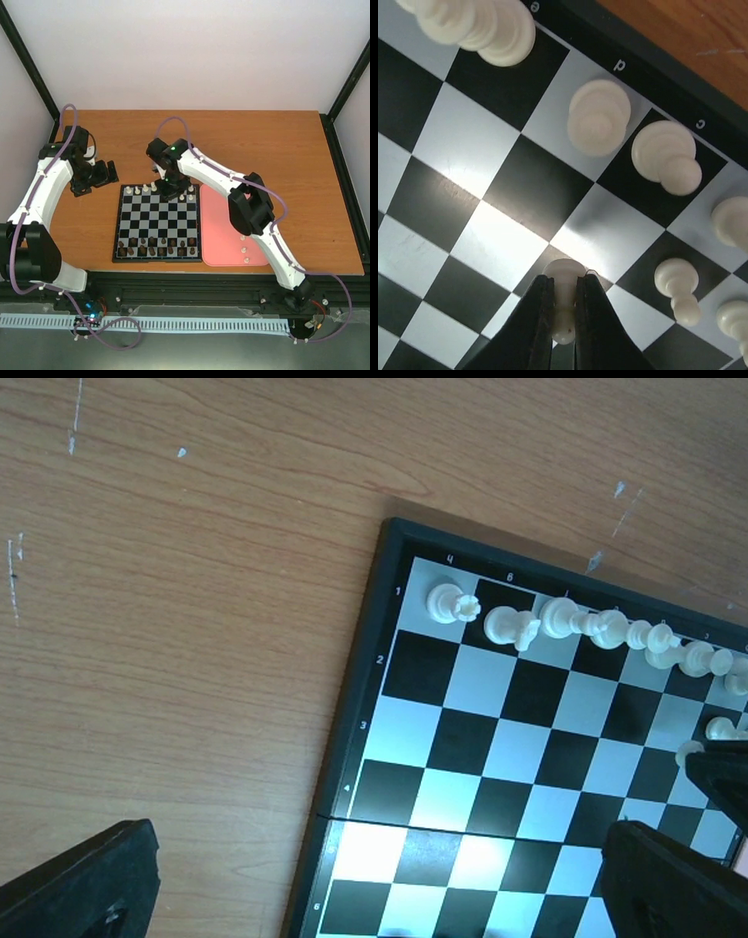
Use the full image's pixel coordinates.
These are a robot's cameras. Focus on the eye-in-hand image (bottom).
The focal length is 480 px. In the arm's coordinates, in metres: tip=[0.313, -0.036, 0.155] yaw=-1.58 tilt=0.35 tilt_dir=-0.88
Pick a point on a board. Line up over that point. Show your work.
Board: at (517, 699)
Where the gripper would land: (299, 688)
Error right in the picture ≈ 0.106 m
Error up in the picture ≈ -0.008 m
Picture right, in the arm's axes = (cos(yaw), sin(yaw)) = (cos(-1.58), sin(-1.58)) = (-0.009, -1.000)
Picture up, in the arm's axes = (-sin(yaw), cos(yaw)) = (1.000, -0.009)
Move = error right * picture right + error up * picture up = 0.106 * (-0.009, -1.000) + (-0.008) * (1.000, -0.009) = (-0.009, -0.106) m
Target = tip + move = (0.313, -0.036) + (-0.009, -0.106) = (0.304, -0.142) m
Distance to move = sqrt((-0.009)^2 + (-0.106)^2) = 0.106 m
Lined up before the move (within 0.02 m)? 0.106 >= 0.02, so no
